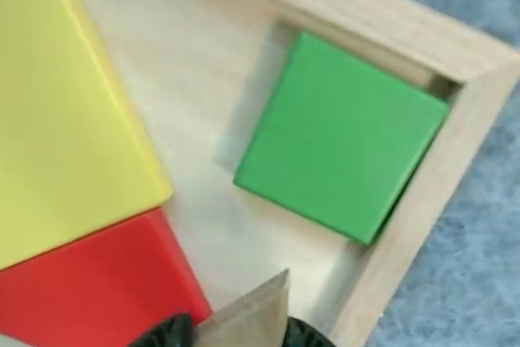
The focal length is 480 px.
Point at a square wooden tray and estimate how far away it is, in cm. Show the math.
Pixel: (197, 53)
Edge pixels: (113, 63), (440, 211)
Span in pixels = √((440 − 113)² + (211 − 63)²) = 359 px
Actual span ≈ 8.2 cm
Depth = focal length × actual span ÷ span in pixels = 480 × 8.2 ÷ 359 = 11.0 cm
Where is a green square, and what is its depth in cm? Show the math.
Pixel: (345, 131)
Edge pixels: (304, 216), (375, 68)
Span in pixels = √((375 − 304)² + (216 − 68)²) = 164 px
Actual span ≈ 3.4 cm
Depth = focal length × actual span ÷ span in pixels = 480 × 3.4 ÷ 164 = 10.0 cm
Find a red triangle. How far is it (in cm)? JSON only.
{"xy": [82, 299], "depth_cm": 12.4}
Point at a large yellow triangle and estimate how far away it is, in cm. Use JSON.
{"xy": [58, 162], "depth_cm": 11.1}
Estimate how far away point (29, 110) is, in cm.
10.8
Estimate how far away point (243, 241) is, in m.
0.122
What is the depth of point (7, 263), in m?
0.122
